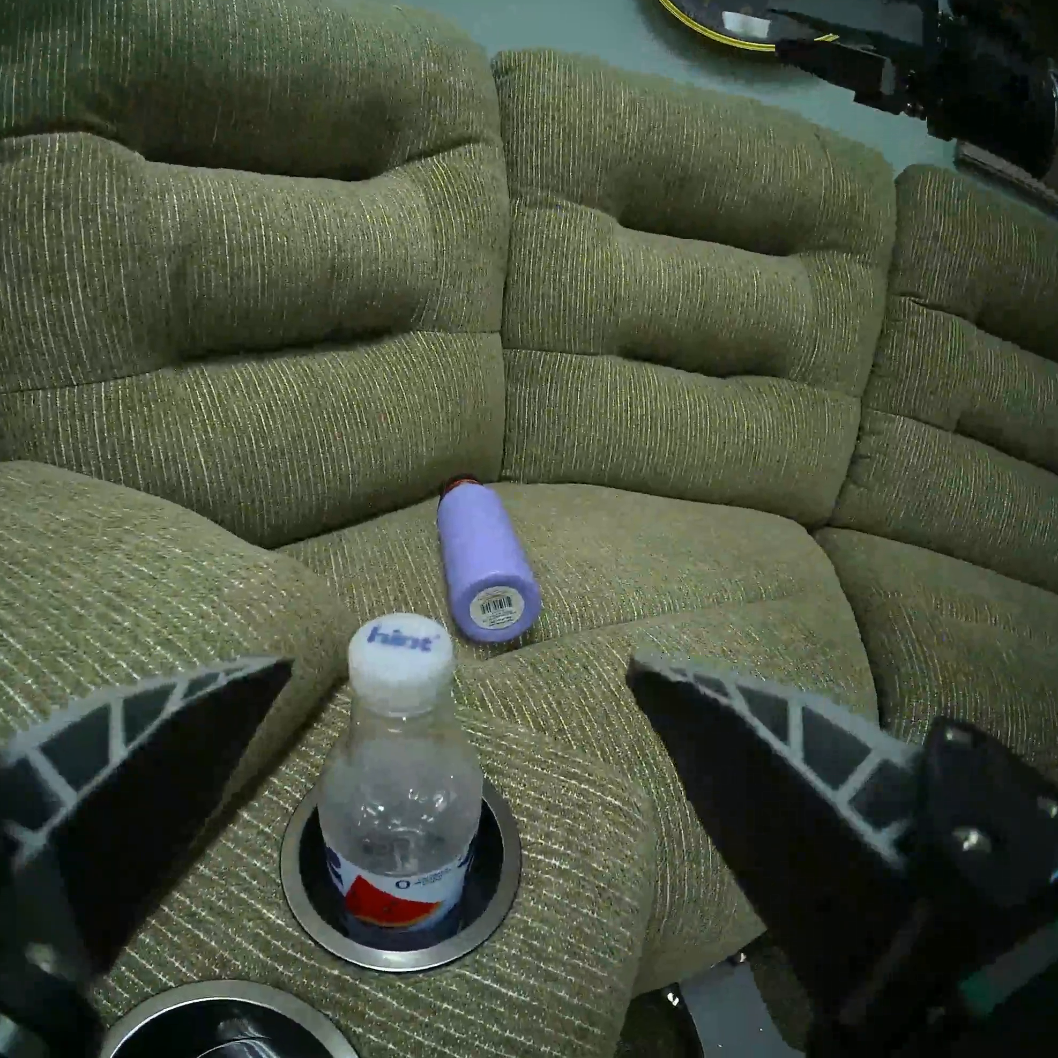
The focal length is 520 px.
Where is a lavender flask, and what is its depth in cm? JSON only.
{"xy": [483, 558], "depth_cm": 43.2}
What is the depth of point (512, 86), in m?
0.69
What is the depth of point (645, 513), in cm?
71.8
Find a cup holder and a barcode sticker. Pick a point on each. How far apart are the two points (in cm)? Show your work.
Cup holder: at (489, 923), depth ≈ 19.8 cm
Barcode sticker: at (493, 605), depth ≈ 42.2 cm
Difference in the image plane ≈ 10.0 cm
Depth difference = 42.2 − 19.8 = 22.4 cm
Total distance = √(difference in the image plane² + depth difference²) = √(10.0² + 22.4²) = 24.5 cm
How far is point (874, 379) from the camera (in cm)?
77.6
